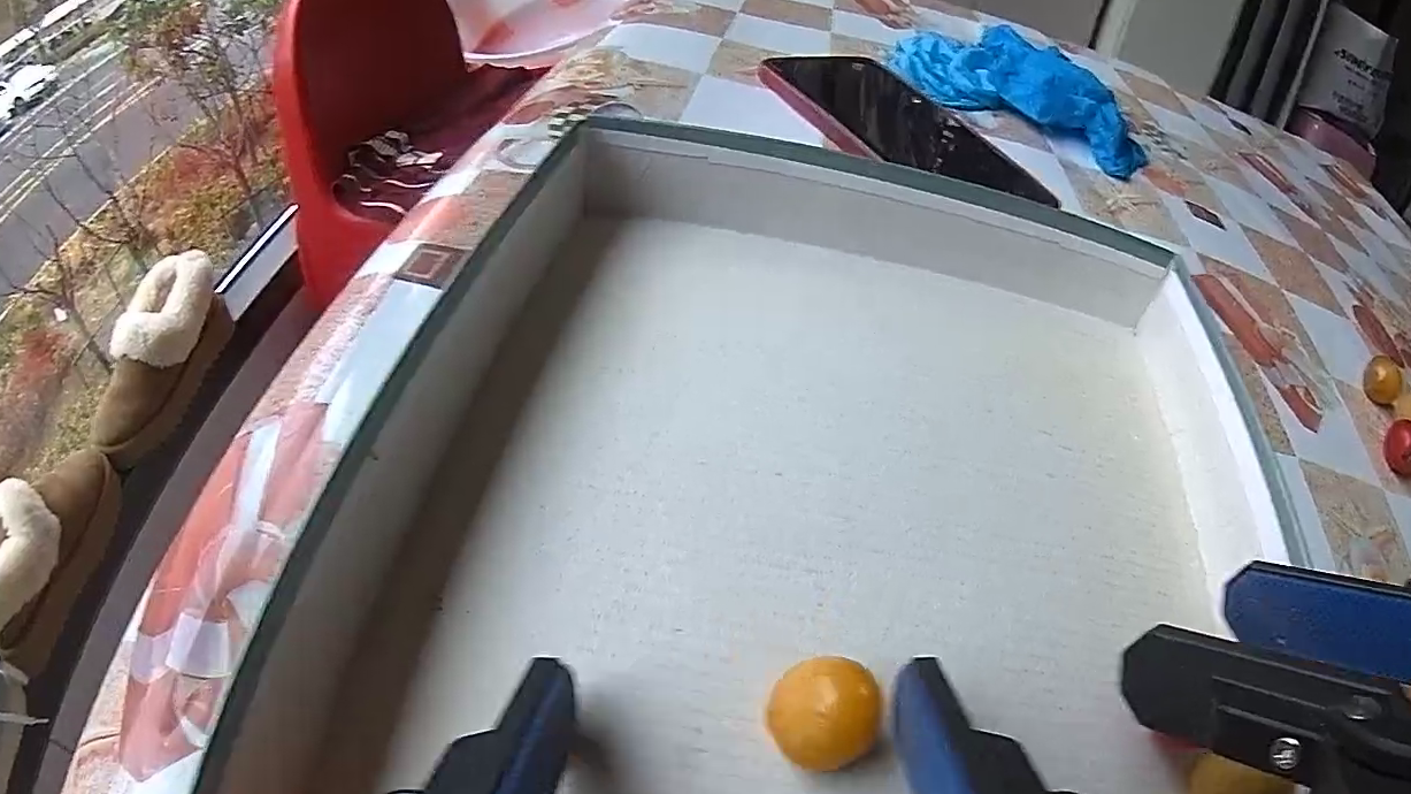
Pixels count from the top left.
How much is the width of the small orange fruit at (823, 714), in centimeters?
2 centimeters
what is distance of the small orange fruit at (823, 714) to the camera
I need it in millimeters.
117 millimeters
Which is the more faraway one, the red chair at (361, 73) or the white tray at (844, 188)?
the red chair
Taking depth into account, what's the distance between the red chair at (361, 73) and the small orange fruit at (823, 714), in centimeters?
88 centimeters
